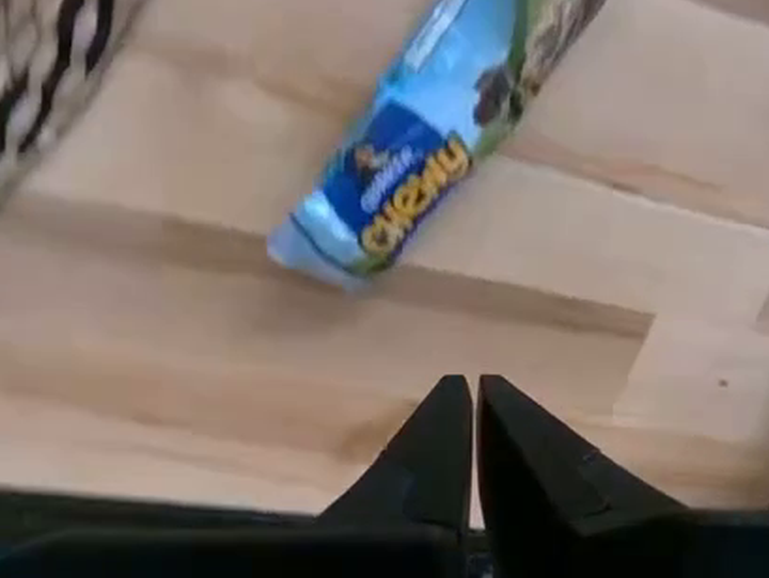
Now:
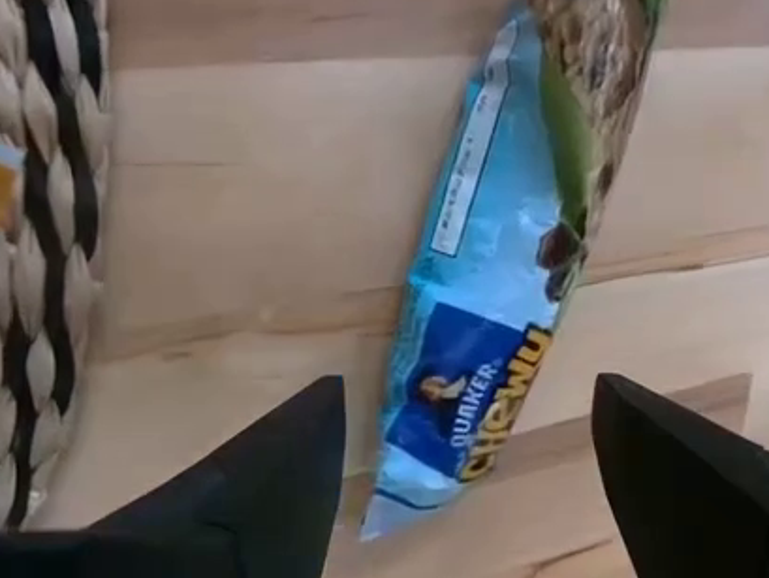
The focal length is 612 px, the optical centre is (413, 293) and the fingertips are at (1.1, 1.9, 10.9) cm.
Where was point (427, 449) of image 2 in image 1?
[341, 201]
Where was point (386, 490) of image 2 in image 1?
[299, 220]
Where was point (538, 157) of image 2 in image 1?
[501, 2]
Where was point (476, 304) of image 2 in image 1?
[418, 108]
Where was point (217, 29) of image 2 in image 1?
out of view
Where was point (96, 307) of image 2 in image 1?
[140, 4]
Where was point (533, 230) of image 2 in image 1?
[480, 64]
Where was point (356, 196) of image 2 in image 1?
[360, 1]
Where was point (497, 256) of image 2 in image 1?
[447, 77]
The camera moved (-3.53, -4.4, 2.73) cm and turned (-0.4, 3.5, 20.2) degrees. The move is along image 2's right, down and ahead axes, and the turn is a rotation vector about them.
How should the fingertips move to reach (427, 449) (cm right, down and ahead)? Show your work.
Match in image 1: (341, 201)
Lens distortion: small
With the camera's turn undone = (341, 201) rotated by (0.4, -3.5, -20.2) degrees = (275, 233)
Shift in y = 233 - 449 = -216 px
Pixels from centre = 233 - 293 = -60 px
Depth = (focal length · move down - pixels from centre · move ahead) / shift = (612 · (-4.4) - (-60) · 2.73) / (-216) = (-2692.8 - (-163.8)) / (-216) = -2529 / (-216) = 11.7 cm
Right of the camera = (x - centre x) · depth / focal length = (427 - 413) · 11.7 / 612 = 0.3 cm
Down from the camera = (y - centre y) · depth / focal length = (449 - 293) · 11.7 / 612 = 3.0 cm
Offset = (right, down, depth) - fingertips = (0.3, 3.0, 11.7) - (1.1, 1.9, 10.9) = (-0.8, 1.1, 0.8) cm
Between the fingers? maybe
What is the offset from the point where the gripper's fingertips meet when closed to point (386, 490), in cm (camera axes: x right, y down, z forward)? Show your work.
Match in image 1: (299, 220)
Lens distortion: small
With the camera's turn undone = (299, 220) rotated by (0.4, -3.5, -20.2) degrees = (241, 266)
Shift in y = 266 - 490 = -224 px
Pixels from centre = 266 - 293 = -27 px
Depth = (focal length · move down - pixels from centre · move ahead) / shift = (612 · (-4.4) - (-27) · 2.73) / (-224) = (-2692.8 - (-73.71)) / (-224) = -2619.09 / (-224) = 11.7 cm
Right of the camera = (x - centre x) · depth / focal length = (386 - 413) · 11.7 / 612 = -0.5 cm
Down from the camera = (y - centre y) · depth / focal length = (490 - 293) · 11.7 / 612 = 3.8 cm
Offset = (right, down, depth) - fingertips = (-0.5, 3.8, 11.7) - (1.1, 1.9, 10.9) = (-1.6, 1.9, 0.8) cm
Between the fingers? no
